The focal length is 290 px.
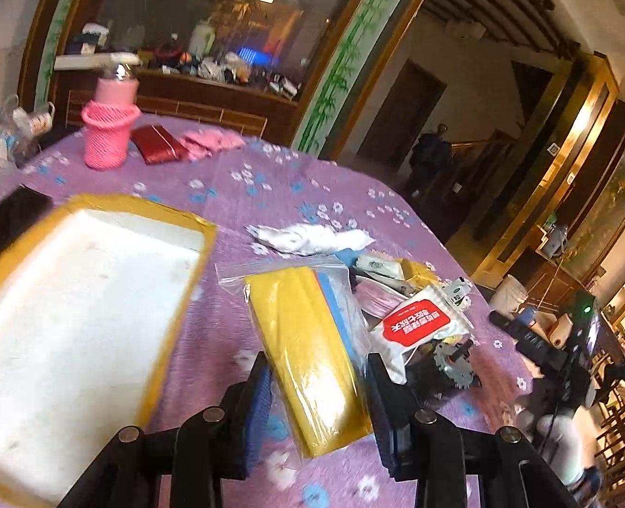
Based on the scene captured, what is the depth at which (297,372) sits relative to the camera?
104 mm

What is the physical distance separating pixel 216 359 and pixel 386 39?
1.489 m

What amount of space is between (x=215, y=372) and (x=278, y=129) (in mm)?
1214

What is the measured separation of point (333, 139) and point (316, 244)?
1.191 meters

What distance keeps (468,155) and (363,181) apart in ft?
9.975

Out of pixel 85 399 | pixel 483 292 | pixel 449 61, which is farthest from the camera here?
pixel 449 61

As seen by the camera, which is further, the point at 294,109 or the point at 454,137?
the point at 454,137

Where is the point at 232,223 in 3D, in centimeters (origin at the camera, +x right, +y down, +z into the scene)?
(-10.8, -4.3, 38.5)

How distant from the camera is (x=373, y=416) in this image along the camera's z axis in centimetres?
8.8

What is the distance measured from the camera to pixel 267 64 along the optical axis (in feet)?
3.737

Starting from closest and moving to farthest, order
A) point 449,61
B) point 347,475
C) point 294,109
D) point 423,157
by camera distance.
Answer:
point 347,475, point 294,109, point 423,157, point 449,61

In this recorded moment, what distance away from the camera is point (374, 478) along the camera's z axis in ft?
0.582

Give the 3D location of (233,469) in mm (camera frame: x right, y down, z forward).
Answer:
(-21, 54, 57)

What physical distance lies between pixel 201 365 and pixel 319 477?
4.95 inches

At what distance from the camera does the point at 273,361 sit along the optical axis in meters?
0.106

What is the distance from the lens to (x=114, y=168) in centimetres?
37.9

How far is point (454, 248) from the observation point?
230.9cm

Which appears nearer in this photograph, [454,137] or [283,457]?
[283,457]

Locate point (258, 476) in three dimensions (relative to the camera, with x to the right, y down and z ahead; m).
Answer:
(-0.038, 0.148, 0.152)

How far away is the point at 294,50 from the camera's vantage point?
1136mm

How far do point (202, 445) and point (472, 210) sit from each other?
8.515 feet

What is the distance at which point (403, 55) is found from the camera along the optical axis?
11.650 ft

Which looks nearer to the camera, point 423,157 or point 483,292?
point 483,292
